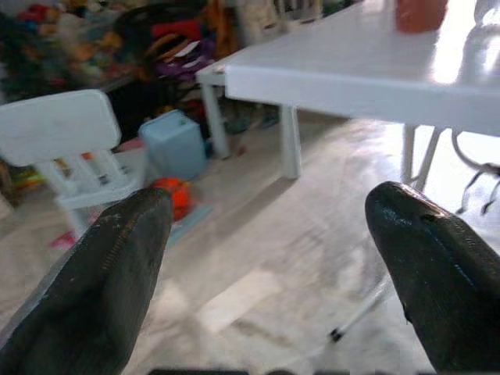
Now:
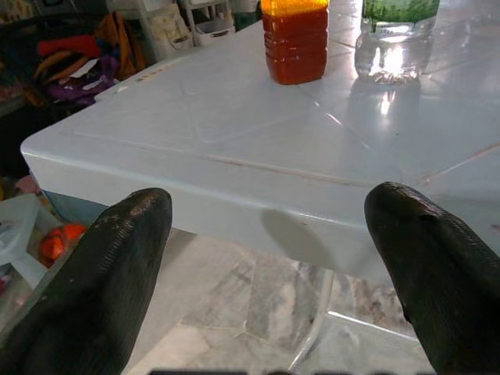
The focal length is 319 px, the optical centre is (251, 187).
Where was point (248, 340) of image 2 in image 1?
[318, 288]
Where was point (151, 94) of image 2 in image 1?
[299, 43]
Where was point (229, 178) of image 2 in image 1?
[383, 76]
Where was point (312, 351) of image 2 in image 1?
[376, 306]
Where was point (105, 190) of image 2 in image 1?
[287, 90]
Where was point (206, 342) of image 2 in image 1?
[281, 285]
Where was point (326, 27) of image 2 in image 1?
out of view
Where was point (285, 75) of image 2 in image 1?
[409, 27]
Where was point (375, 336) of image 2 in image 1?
hidden
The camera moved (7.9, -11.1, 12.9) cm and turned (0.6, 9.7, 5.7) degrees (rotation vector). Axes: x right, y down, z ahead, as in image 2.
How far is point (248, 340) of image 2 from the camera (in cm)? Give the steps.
In image 1: (318, 288)
Lens distortion: small
Corrected for the turn = (318, 288) rotated by (-0.6, -9.7, -5.7) degrees = (273, 285)
Parallax in y = 285 - 340 = -55 px
Pixels from centre = 285 - 187 = 98 px
Depth = (focal length * move down - pixels from centre * move ahead) / parallax = (319 * (-11.1) - 98 * 12.9) / (-55) = (-3540.9 - 1264.2) / (-55) = -4805.1 / (-55) = 87.4 cm
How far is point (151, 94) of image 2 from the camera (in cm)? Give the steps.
In image 1: (299, 43)
Lens distortion: small
Corrected for the turn = (299, 43) rotated by (-0.6, -9.7, -5.7) degrees = (230, 47)
Parallax in x = 230 - 151 = 79 px
Pixels from centre = 230 - 251 = -21 px
Depth = (focal length * move right - pixels from centre * move ahead) / parallax = (319 * 7.9 - (-21) * 12.9) / 79 = (2520.1 - (-270.9)) / 79 = 2791 / 79 = 35.3 cm
